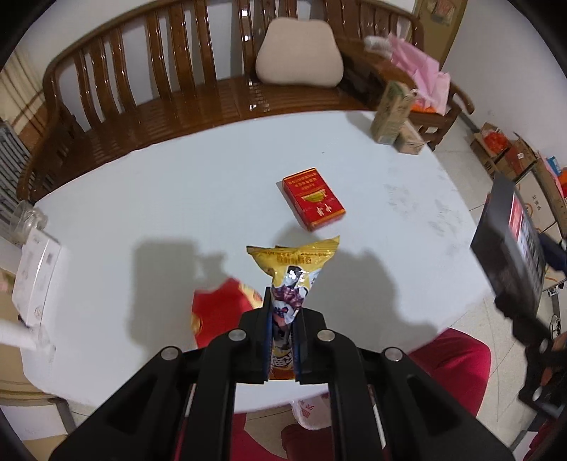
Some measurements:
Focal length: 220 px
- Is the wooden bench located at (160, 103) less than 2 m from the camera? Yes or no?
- Yes.
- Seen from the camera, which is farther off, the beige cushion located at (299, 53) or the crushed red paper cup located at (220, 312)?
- The beige cushion.
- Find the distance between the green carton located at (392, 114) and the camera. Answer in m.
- 0.319 m.
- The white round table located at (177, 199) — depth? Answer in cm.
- 32.0 cm.
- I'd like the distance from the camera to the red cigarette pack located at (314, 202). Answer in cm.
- 30.1 cm.
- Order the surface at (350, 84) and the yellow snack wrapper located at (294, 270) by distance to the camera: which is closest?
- The yellow snack wrapper located at (294, 270).
